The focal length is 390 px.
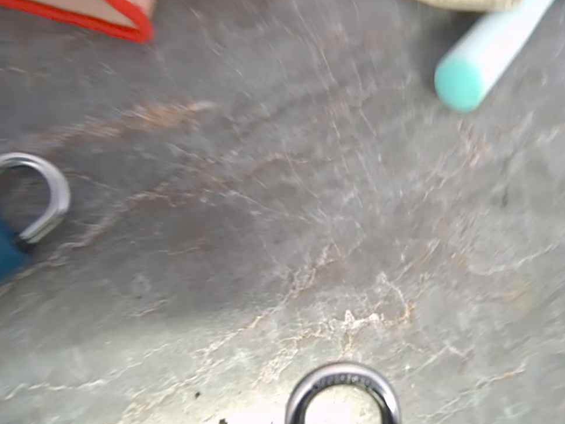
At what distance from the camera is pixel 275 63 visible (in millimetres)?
193

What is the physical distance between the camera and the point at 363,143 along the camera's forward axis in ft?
0.65

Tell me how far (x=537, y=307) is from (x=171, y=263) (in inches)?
7.86

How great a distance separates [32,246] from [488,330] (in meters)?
0.22

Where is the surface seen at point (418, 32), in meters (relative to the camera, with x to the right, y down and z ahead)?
(0.072, -0.087, 0.205)

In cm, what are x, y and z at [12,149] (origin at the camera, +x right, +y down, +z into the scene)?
(-10.5, -2.2, 17.4)

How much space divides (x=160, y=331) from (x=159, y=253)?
3.2 centimetres

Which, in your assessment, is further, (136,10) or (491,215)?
(491,215)

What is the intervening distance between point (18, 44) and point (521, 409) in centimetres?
29.3

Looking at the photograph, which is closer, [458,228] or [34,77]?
[34,77]

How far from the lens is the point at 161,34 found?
0.19m

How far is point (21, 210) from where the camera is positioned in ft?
0.57

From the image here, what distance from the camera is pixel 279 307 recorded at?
185 millimetres

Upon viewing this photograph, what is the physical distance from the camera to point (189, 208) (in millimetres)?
182

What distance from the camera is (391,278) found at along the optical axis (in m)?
0.20

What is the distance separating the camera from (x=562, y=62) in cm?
22.0

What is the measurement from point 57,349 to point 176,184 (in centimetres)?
7.9

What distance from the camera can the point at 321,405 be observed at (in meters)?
0.18

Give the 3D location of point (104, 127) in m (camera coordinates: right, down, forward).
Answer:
(-0.073, -0.032, 0.179)

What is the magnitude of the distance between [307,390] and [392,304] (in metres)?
0.12

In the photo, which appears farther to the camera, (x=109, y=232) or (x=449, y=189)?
(x=449, y=189)
